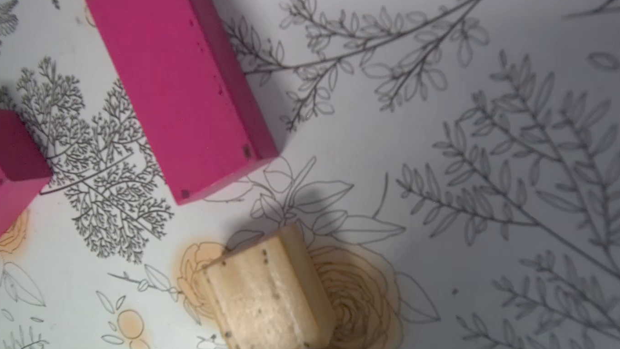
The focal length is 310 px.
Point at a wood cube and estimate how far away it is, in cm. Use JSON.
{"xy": [266, 299], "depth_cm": 8.1}
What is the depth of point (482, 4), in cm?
6.9
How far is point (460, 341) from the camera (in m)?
0.082
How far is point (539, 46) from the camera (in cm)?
6.7
